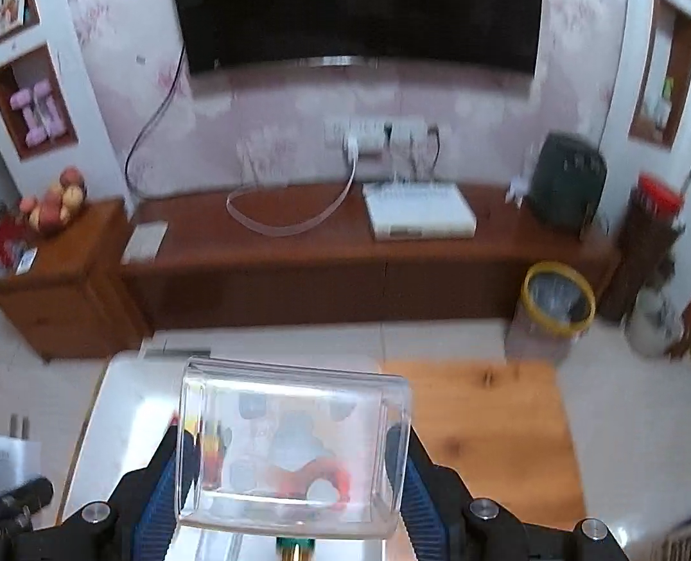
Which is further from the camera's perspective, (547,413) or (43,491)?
(547,413)

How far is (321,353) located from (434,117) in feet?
2.90

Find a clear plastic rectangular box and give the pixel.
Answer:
(295, 448)

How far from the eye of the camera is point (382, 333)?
4.470ft

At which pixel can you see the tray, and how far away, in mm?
(106,422), 367 mm

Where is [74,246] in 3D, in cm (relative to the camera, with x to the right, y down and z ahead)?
(-80.0, -12.6, 98.7)

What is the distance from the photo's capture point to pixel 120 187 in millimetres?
1207

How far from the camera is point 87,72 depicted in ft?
3.16

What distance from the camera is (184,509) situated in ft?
0.27

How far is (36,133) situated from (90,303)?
2.213ft

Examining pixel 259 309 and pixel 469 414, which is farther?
pixel 259 309

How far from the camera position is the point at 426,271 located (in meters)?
1.19

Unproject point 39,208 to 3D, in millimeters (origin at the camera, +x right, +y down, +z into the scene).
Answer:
(-955, -266, 975)

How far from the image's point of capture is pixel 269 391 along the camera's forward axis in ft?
0.32

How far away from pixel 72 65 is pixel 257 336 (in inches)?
44.02

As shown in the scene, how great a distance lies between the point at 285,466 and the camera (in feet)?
0.30

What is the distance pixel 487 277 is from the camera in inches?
47.90

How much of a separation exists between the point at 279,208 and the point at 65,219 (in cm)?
70.5

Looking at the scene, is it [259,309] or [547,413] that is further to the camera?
[259,309]
